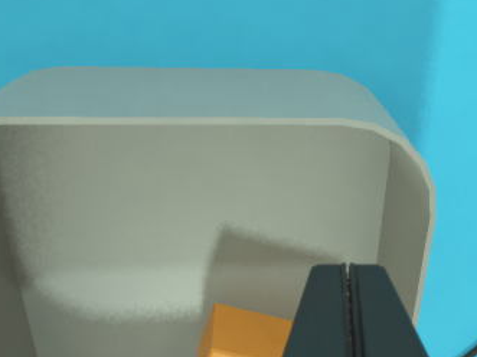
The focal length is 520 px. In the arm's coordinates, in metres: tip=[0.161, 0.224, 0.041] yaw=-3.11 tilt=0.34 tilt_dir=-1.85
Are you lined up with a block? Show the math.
Block: at (239, 353)
Spot straight below the gripper: (306, 136)
Offset right in the picture: about -0.030 m
Offset up in the picture: about -0.079 m
Picture right, in the arm's axes = (cos(yaw), sin(yaw)) = (cos(-3.11), sin(-3.11)) = (-1.000, -0.032)
Picture up, in the arm's axes = (-sin(yaw), cos(yaw)) = (0.032, -1.000)
Move = offset right * picture right + offset up * picture up = -0.030 * (-1.000, -0.032) + (-0.079) * (0.032, -1.000) = (0.027, 0.080) m
Goal = tip + move = (0.161, 0.224) + (0.027, 0.080) = (0.188, 0.304) m
Length of the move = sqrt(0.027^2 + 0.080^2) = 0.084 m
Lined up (within 0.02 m)? 0.084 >= 0.02, so no
